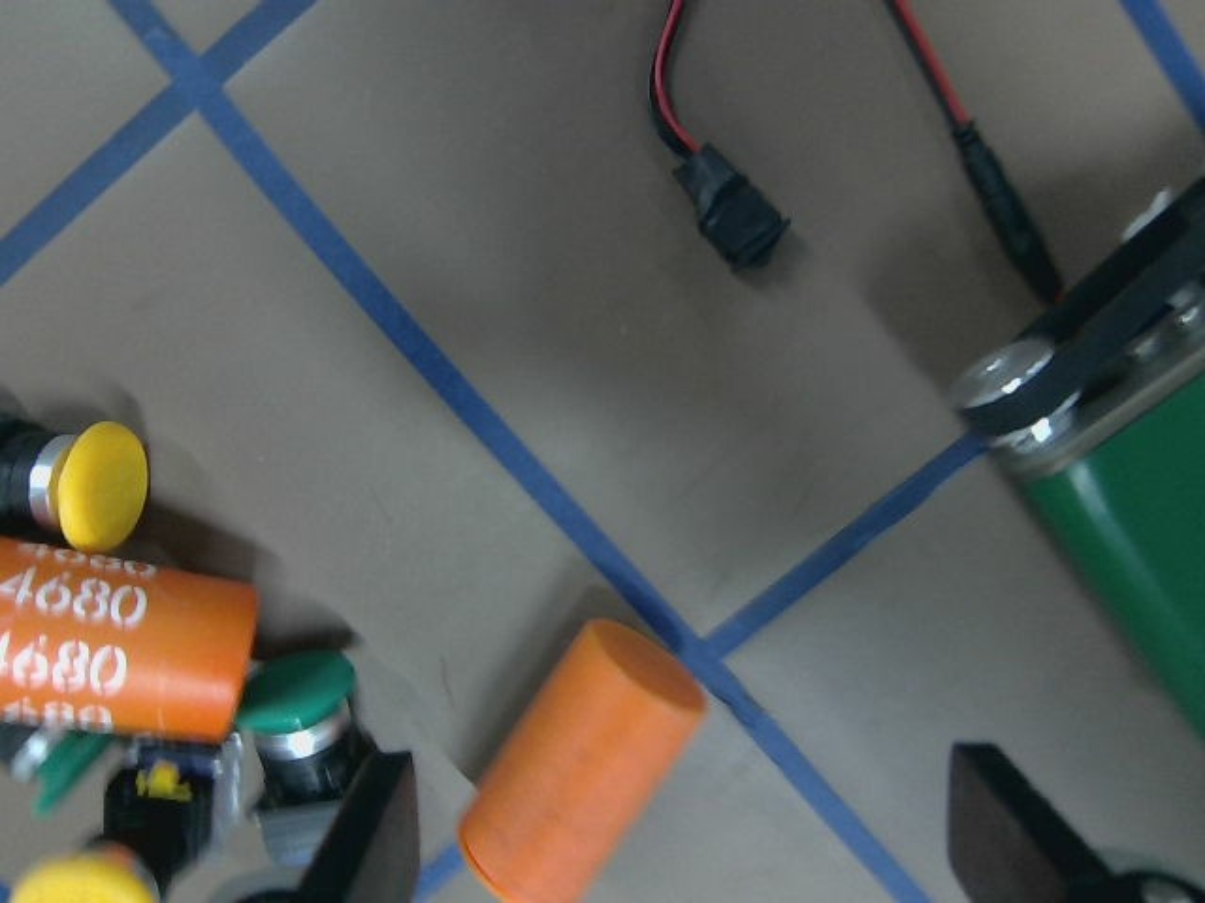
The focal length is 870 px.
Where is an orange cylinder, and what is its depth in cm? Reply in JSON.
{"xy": [605, 732], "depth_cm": 25.8}
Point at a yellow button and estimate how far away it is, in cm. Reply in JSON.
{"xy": [102, 484], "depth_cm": 25.3}
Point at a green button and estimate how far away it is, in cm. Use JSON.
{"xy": [304, 687], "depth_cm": 26.7}
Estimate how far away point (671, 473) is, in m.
0.287
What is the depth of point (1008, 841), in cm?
12.2
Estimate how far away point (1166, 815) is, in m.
0.311
